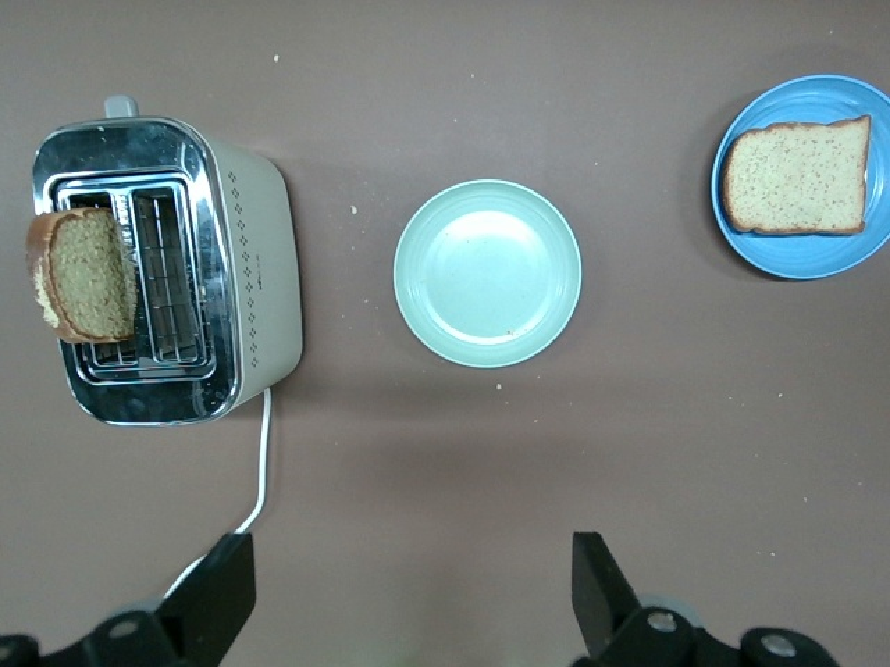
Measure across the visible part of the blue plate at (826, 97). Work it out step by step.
Real size: about 20.0 cm
Opposite edges: (800, 78), (800, 278)
Apparent size = 278 - 78 = 200 px
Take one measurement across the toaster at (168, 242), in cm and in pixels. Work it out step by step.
Real size: about 24.3 cm
Opposite edges: (146, 117), (200, 421)
Apparent size = sqrt((200 - 146)^2 + (421 - 117)^2) = 309 px
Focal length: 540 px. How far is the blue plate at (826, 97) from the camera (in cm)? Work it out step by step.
Distance from the camera = focal length * real size / apparent size = 540 * 20.0 / 200 = 54.0 cm
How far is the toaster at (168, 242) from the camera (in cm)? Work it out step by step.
Distance from the camera = focal length * real size / apparent size = 540 * 24.3 / 309 = 42.5 cm
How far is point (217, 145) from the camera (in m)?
0.44
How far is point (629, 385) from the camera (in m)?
0.61
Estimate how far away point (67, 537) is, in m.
0.68
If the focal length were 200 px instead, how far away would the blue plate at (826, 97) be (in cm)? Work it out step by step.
Distance from the camera = focal length * real size / apparent size = 200 * 20.0 / 200 = 20.0 cm
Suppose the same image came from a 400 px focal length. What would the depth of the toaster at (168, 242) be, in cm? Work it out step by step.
Distance from the camera = focal length * real size / apparent size = 400 * 24.3 / 309 = 31.5 cm
